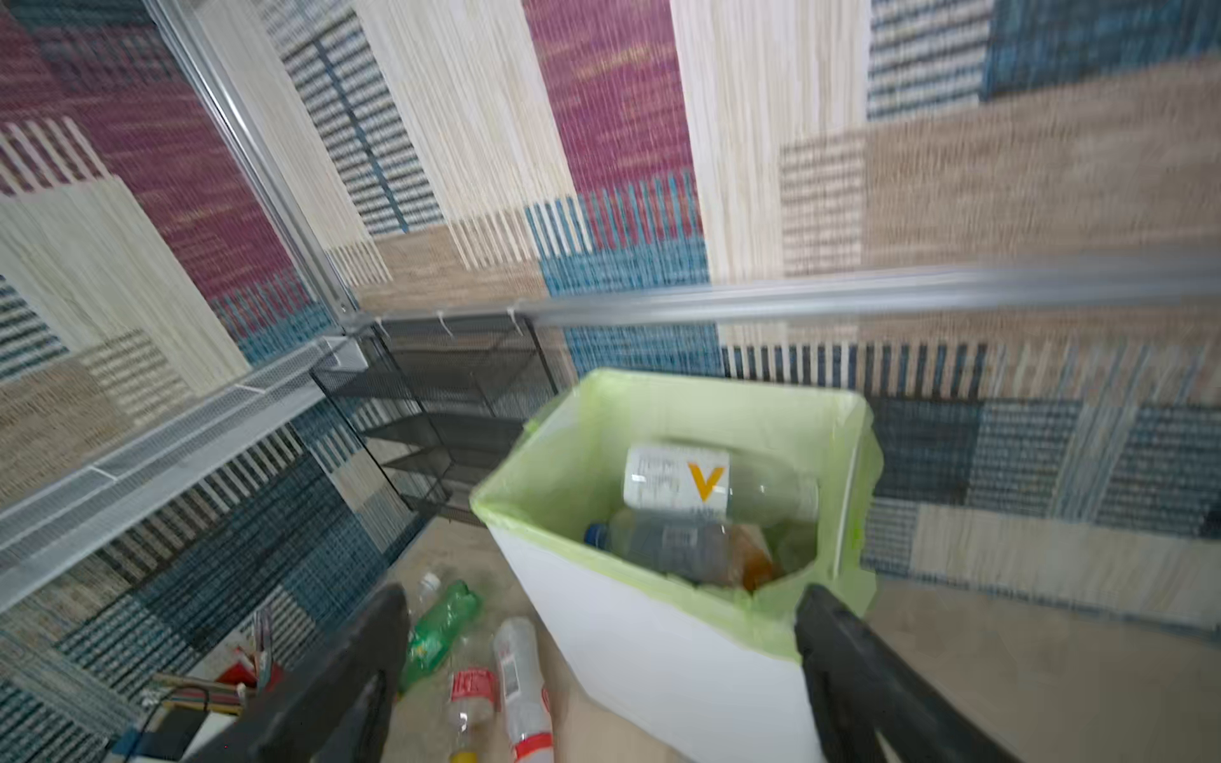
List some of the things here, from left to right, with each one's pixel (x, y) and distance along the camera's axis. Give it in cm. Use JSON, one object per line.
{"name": "clear plastic bottle", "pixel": [427, 592], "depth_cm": 71.6}
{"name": "green plastic bottle", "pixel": [432, 638], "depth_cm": 59.6}
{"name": "white plastic bottle", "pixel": [470, 704], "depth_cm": 51.3}
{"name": "white plastic bottle", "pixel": [525, 707], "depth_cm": 48.8}
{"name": "white bin", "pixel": [715, 676], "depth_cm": 31.0}
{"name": "clear plastic bottle", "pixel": [721, 484], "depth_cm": 41.4}

